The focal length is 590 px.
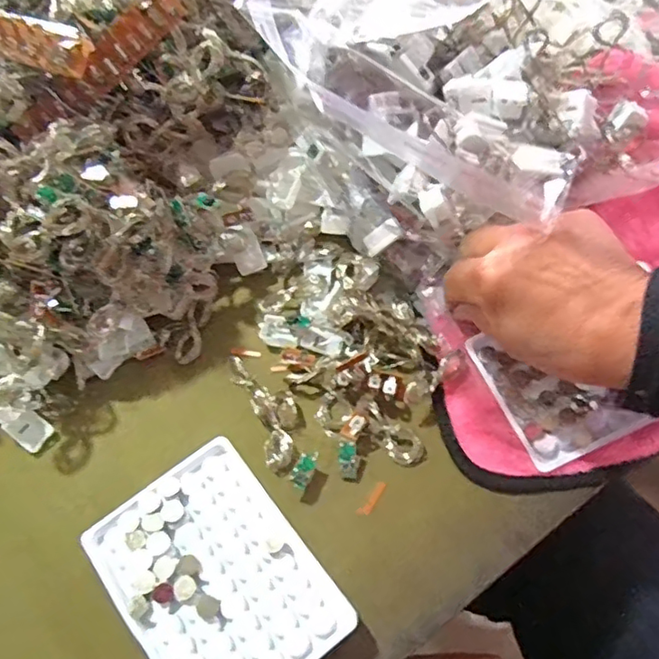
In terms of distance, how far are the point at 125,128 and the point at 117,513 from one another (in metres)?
0.235

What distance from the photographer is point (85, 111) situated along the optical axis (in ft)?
1.216

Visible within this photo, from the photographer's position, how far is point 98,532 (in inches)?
12.74

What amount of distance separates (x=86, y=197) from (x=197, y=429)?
5.89 inches

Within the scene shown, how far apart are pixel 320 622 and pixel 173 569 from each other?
0.083 metres

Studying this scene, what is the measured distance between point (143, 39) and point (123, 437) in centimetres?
24.4

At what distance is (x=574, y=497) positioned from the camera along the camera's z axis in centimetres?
33.1

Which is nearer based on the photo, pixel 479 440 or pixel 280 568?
pixel 280 568

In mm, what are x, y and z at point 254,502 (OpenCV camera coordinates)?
(-42, 98, 330)

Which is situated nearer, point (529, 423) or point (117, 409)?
point (529, 423)

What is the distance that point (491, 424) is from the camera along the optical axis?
1.142ft

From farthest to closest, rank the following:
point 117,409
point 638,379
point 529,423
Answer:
point 117,409 → point 529,423 → point 638,379

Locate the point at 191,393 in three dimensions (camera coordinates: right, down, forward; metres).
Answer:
(-0.089, 0.042, 0.382)

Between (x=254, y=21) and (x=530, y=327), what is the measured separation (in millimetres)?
186

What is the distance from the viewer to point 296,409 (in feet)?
1.193

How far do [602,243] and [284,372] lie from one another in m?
0.203

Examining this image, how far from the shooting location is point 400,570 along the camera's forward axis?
319mm

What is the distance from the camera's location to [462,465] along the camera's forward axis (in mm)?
345

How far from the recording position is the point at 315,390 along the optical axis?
37.9 cm

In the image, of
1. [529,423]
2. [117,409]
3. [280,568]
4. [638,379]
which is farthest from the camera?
[117,409]

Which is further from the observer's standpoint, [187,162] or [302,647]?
[187,162]

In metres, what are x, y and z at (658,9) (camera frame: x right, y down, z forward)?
(0.268, -0.260, 0.479)

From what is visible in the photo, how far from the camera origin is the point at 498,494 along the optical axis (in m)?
0.336
